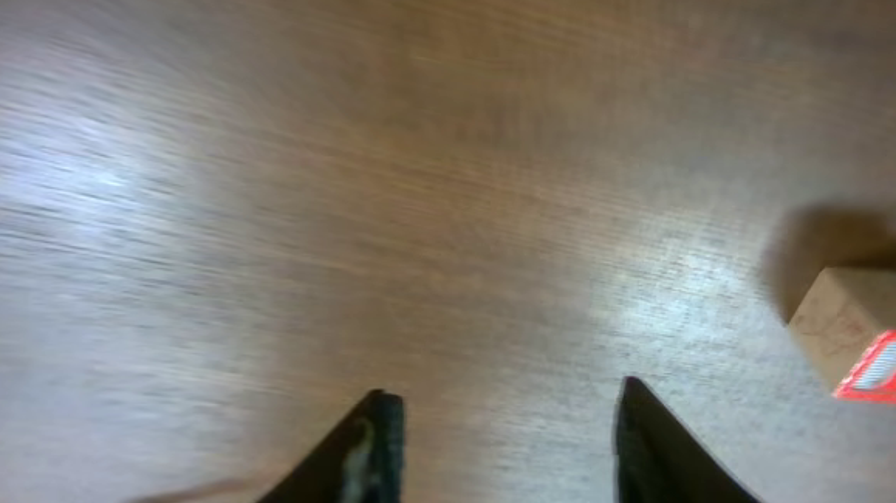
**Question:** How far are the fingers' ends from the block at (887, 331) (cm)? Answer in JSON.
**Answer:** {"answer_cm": 12.3}

